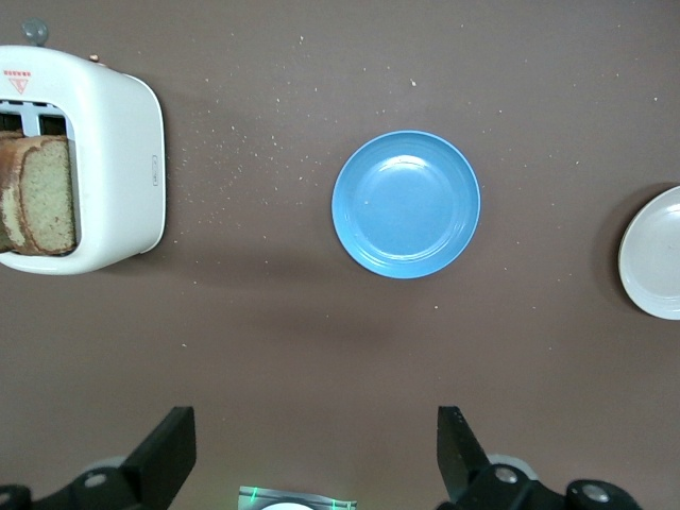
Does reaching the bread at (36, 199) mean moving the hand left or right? Left, as far as I can tell.
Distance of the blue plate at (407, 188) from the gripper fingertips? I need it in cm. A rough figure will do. About 44 cm straight-line.
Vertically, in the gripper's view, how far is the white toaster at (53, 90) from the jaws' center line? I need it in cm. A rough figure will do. Should be 20 cm up.
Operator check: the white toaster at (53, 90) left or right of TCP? The answer is left.
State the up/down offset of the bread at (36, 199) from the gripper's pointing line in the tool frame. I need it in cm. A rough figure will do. About 10 cm up.
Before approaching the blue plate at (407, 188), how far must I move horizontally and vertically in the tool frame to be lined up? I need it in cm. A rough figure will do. It's 10 cm right and 12 cm up in the gripper's frame.
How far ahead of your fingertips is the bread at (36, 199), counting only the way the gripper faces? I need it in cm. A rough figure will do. About 20 cm.
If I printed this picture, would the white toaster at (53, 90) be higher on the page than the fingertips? Yes.
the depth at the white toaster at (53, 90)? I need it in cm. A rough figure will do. Around 38 cm.
